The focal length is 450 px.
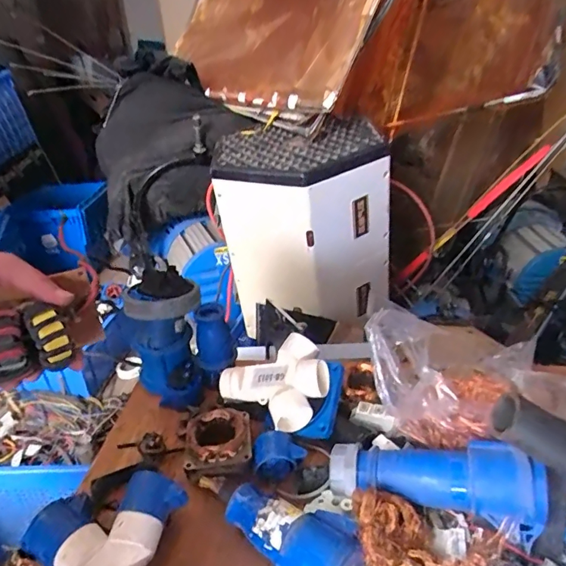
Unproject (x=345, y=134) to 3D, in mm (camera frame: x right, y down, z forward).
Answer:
(168, -396, 1194)

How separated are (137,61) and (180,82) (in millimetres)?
206

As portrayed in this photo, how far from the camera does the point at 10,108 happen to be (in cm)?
230.8

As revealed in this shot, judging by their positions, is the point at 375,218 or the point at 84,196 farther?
the point at 84,196

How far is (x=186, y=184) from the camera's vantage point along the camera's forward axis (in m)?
1.564

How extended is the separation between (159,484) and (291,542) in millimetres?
154

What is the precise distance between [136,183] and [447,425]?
139.4cm

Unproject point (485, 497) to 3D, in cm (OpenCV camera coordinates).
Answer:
(19.7, 20.9, 43.5)

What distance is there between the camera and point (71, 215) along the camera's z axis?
2.370 metres

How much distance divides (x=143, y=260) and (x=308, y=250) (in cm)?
87.2

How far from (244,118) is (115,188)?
56.0cm

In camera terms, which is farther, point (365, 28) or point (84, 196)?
point (84, 196)

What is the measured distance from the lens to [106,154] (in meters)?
1.642

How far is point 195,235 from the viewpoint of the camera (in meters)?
1.730

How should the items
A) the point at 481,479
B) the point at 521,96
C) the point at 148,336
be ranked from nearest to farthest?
the point at 481,479 → the point at 148,336 → the point at 521,96

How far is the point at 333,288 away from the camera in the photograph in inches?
49.08

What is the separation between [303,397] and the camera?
1.835ft

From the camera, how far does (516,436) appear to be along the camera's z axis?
11.11 inches

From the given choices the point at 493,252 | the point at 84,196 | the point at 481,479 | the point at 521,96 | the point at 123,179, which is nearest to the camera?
the point at 481,479

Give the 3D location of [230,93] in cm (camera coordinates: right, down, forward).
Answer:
(-17.2, -61.6, 145.7)

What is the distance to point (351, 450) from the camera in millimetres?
485

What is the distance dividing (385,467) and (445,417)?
8.2 cm

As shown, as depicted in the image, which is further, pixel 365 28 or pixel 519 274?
pixel 519 274
